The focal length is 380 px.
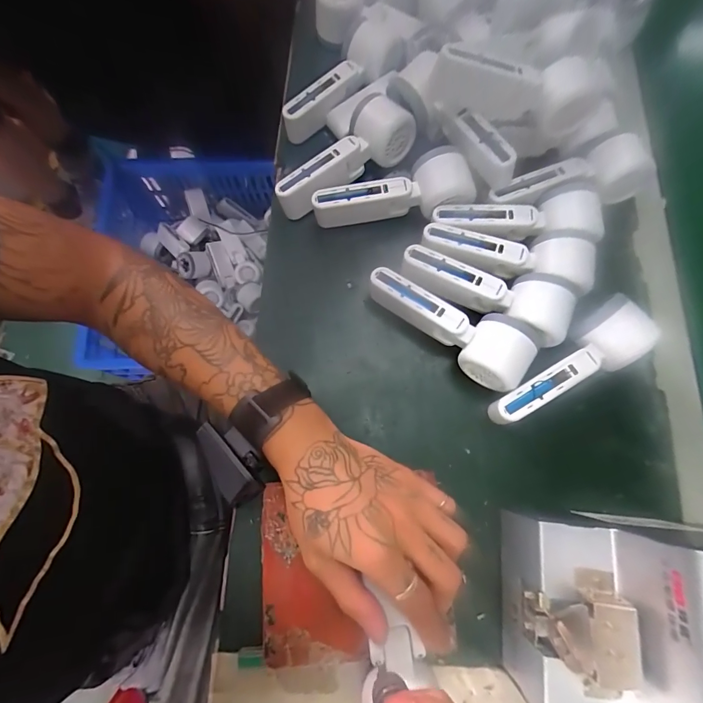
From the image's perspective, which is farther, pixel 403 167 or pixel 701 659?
pixel 403 167

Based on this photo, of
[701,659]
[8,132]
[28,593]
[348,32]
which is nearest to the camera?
[701,659]

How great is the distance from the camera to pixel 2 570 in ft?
0.759

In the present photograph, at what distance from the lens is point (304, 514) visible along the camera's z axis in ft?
0.865

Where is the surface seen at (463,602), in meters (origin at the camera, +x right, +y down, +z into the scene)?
(0.098, 0.218, 0.332)

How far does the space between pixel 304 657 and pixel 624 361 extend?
1.176 feet

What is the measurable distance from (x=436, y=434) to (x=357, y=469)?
0.118 meters

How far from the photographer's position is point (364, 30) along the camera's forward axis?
1.340 ft

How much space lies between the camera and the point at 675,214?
84.9cm

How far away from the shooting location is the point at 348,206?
382 mm

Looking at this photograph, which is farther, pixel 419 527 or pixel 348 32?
pixel 348 32

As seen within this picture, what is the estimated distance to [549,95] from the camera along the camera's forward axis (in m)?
0.356

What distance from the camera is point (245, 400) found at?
0.953ft

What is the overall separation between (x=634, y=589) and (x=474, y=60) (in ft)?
1.382

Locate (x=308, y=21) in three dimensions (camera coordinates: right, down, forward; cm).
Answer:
(-4.9, -37.7, 43.7)

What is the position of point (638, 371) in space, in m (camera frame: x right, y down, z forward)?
(0.270, 0.018, 0.359)

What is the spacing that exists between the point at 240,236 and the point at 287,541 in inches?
26.75

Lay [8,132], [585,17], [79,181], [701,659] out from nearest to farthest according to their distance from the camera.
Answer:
[701,659], [585,17], [8,132], [79,181]

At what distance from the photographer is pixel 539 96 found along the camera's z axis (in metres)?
0.358

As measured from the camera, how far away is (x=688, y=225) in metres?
0.836

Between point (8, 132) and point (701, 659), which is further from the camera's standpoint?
point (8, 132)

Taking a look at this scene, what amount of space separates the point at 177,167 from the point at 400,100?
1.881ft

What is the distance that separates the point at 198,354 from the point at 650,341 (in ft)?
1.248
